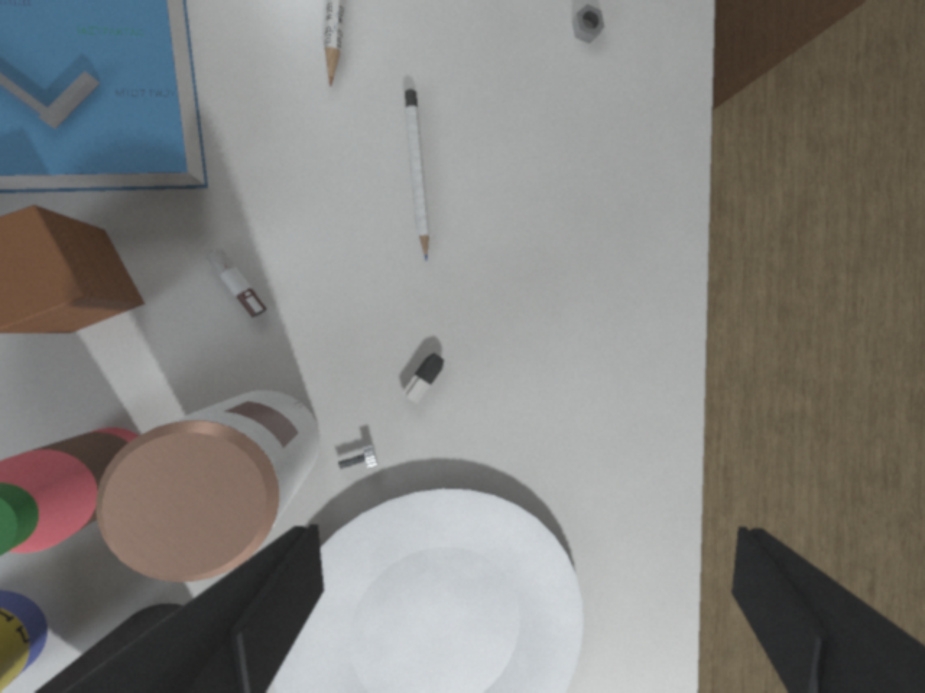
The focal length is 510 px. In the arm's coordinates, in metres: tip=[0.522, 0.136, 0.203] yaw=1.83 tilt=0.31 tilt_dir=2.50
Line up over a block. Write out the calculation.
Block: at (41, 272)
Spot straight below the gripper: (439, 405)
Error right in the image ≈ -0.191 m
Error up in the image ≈ 0.078 m
Image right, in the arm's axes = (cos(yaw), sin(yaw)) = (cos(1.83), sin(1.83)) = (-0.256, 0.967)
Image up, in the arm's axes = (-sin(yaw), cos(yaw)) = (-0.967, -0.256)
Move = error right * image right + error up * image up = -0.191 * (-0.256, 0.967) + 0.078 * (-0.967, -0.256) = (-0.027, -0.205) m
New position = tip + move = (0.522, 0.136) + (-0.027, -0.205) = (0.495, -0.069) m
Distance to move = sqrt((-0.027)^2 + (-0.205)^2) = 0.207 m
Lined up to begin with (within 0.02 m)? 0.207 >= 0.02, so no
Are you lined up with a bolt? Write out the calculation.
Bolt: at (362, 458)
Spot straight below the gripper: (439, 405)
Error right in the image ≈ -0.051 m
Error up in the image ≈ -0.031 m
Image right, in the arm's axes = (cos(yaw), sin(yaw)) = (cos(1.83), sin(1.83)) = (-0.256, 0.967)
Image up, in the arm's axes = (-sin(yaw), cos(yaw)) = (-0.967, -0.256)
Move = error right * image right + error up * image up = -0.051 * (-0.256, 0.967) + (-0.031) * (-0.967, -0.256) = (0.043, -0.041) m
New position = tip + move = (0.522, 0.136) + (0.043, -0.041) = (0.565, 0.095) m
Distance to move = sqrt(0.043^2 + (-0.041)^2) = 0.059 m
Lined up (within 0.02 m)? 0.059 >= 0.02, so no
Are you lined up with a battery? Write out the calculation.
Battery: at (236, 282)
Spot straight below the gripper: (439, 405)
Error right in the image ≈ -0.123 m
Error up in the image ≈ 0.080 m
Image right, in the arm's axes = (cos(yaw), sin(yaw)) = (cos(1.83), sin(1.83)) = (-0.256, 0.967)
Image up, in the arm's axes = (-sin(yaw), cos(yaw)) = (-0.967, -0.256)
Move = error right * image right + error up * image up = -0.123 * (-0.256, 0.967) + 0.080 * (-0.967, -0.256) = (-0.046, -0.139) m
New position = tip + move = (0.522, 0.136) + (-0.046, -0.139) = (0.476, -0.003) m
Distance to move = sqrt((-0.046)^2 + (-0.139)^2) = 0.146 m
Lined up (within 0.02 m)? 0.146 >= 0.02, so no
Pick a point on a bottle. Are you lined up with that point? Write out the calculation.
Bottle: at (26, 500)
Spot straight below the gripper: (439, 405)
Error right in the image ≈ -0.181 m
Error up in the image ≈ -0.022 m
Image right, in the arm's axes = (cos(yaw), sin(yaw)) = (cos(1.83), sin(1.83)) = (-0.256, 0.967)
Image up, in the arm's axes = (-sin(yaw), cos(yaw)) = (-0.967, -0.256)
Move = error right * image right + error up * image up = -0.181 * (-0.256, 0.967) + (-0.022) * (-0.967, -0.256) = (0.068, -0.169) m
New position = tip + move = (0.522, 0.136) + (0.068, -0.169) = (0.590, -0.033) m
Distance to move = sqrt(0.068^2 + (-0.169)^2) = 0.182 m
Lined up (within 0.02 m)? 0.182 >= 0.02, so no
